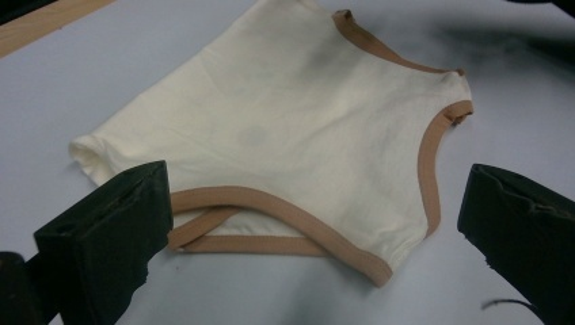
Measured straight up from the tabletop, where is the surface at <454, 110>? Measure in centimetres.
approximately 1.5 cm
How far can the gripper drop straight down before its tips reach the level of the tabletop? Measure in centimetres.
approximately 7.6 cm
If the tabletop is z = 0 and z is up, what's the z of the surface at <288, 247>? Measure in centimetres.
approximately 0.0 cm
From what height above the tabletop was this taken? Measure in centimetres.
approximately 16.7 cm
